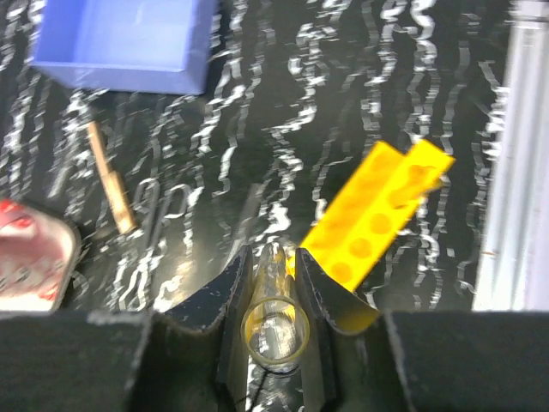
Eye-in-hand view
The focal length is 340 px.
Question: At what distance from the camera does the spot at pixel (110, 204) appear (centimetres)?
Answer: 49.3 centimetres.

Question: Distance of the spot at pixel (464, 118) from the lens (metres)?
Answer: 0.435 metres.

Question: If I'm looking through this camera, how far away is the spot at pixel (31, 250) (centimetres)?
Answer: 43.8 centimetres.

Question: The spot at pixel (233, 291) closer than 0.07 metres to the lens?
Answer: No.

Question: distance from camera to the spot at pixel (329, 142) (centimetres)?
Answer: 45.7 centimetres.

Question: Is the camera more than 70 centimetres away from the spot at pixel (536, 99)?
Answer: No.

